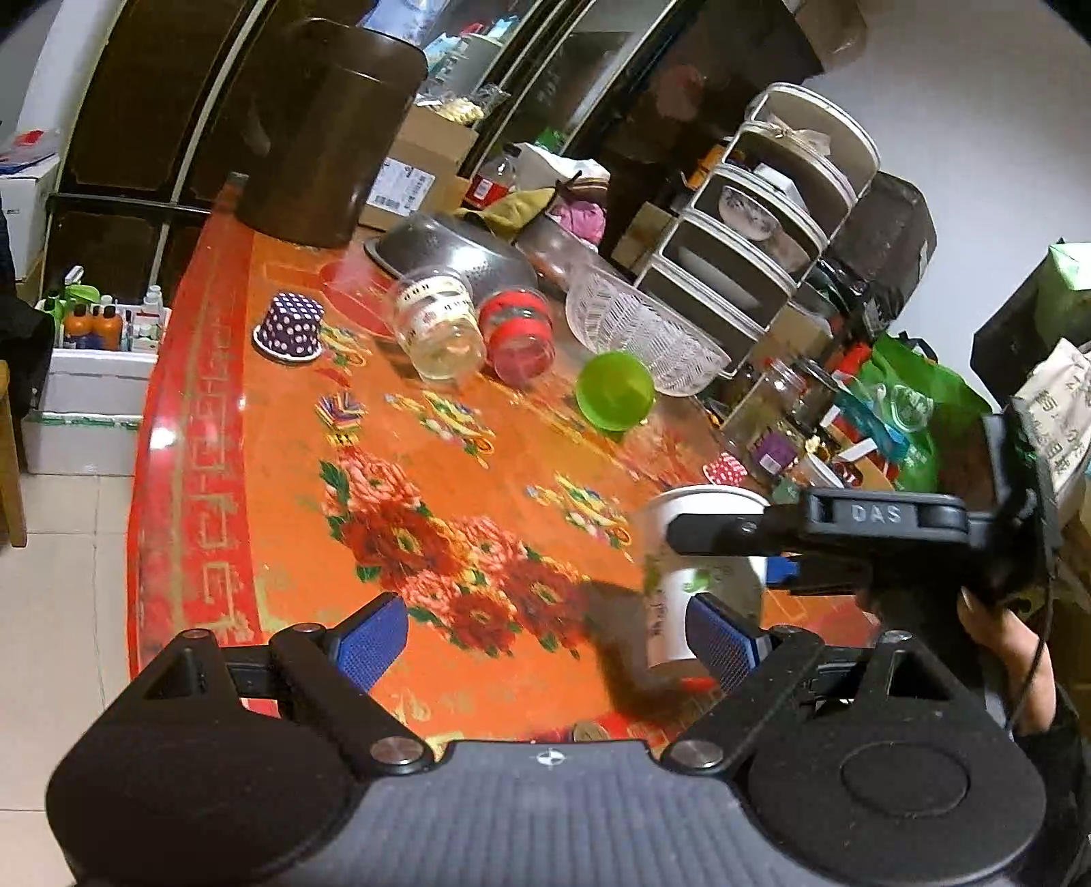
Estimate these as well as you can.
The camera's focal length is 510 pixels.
Find the true width of the green cup near (615,392). [meters]
Answer: 0.072
Which of the two, the white paper cup near (672,577) or the green cup near (615,392), is further from the camera?
Answer: green cup
What is the depth value of the metal bowl near (441,241)? [meters]
Answer: 0.535
